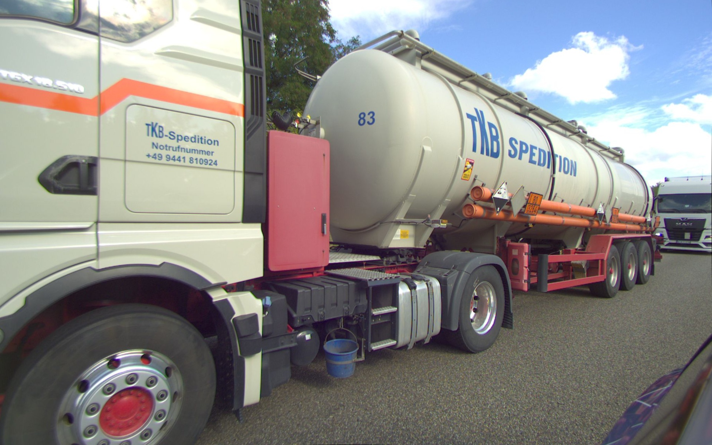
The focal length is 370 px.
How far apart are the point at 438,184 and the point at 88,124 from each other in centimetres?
331

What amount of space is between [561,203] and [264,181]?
4749mm

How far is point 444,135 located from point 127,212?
3.13m

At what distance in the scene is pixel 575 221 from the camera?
6332 mm

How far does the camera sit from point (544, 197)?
5.25m

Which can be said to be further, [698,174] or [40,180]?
[698,174]

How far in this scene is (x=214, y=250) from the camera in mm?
2238

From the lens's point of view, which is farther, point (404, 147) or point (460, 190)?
point (460, 190)

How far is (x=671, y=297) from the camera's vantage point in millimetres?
7285

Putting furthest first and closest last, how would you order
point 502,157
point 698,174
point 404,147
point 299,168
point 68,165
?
point 698,174 → point 502,157 → point 404,147 → point 299,168 → point 68,165

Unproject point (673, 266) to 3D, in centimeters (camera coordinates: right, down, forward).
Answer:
(1099, 156, 1253)

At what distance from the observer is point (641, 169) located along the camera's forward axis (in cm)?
987

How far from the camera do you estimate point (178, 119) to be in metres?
2.12

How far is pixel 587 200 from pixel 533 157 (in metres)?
2.42

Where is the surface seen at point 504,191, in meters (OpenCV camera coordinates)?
(1.84, -0.31, 4.43)

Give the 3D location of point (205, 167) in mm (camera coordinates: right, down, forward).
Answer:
(-885, -298, 2232)

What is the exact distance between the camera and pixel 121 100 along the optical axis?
6.37ft

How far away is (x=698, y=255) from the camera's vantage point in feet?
54.2

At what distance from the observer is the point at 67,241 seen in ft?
5.88

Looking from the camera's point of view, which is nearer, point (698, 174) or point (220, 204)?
point (220, 204)

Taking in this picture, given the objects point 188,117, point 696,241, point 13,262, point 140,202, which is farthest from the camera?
point 696,241

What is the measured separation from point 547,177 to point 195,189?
5.42m

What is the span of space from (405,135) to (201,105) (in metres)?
2.11
